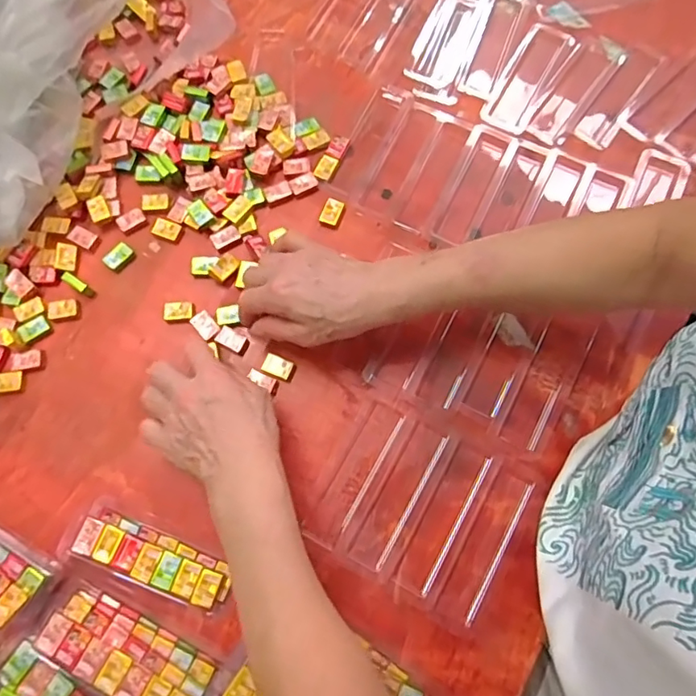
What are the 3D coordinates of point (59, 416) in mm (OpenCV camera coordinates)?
(-250, 60, 458)

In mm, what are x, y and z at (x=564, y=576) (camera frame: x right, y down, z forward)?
(141, 149, 345)

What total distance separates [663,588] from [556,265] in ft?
0.695

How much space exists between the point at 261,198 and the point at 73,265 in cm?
18.5

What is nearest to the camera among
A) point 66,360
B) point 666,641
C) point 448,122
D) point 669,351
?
point 666,641

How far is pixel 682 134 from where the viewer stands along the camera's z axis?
52.8 centimetres

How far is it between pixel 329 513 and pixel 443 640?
0.126 metres

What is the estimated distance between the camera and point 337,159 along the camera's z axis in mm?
517

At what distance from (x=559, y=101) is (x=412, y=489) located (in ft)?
1.484

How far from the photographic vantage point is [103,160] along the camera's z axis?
1.685ft

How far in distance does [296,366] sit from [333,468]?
94 mm

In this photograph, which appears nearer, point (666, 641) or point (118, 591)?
point (666, 641)

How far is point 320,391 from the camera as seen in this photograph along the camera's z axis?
461 millimetres

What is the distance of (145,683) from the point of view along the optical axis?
1.211 feet

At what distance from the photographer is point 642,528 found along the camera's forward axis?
0.912ft

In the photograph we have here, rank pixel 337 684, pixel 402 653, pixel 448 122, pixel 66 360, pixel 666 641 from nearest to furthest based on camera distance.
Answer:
pixel 666 641
pixel 337 684
pixel 402 653
pixel 66 360
pixel 448 122

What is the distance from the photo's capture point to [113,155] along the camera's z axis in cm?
51.5

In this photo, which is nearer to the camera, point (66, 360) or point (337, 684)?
point (337, 684)

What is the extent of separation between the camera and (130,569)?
0.407 meters

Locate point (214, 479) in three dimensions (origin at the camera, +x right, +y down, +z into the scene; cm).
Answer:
(-9.2, 9.1, 36.7)

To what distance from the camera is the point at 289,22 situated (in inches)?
22.28

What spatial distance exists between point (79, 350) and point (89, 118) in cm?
24.0

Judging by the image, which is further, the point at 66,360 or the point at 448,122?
the point at 448,122
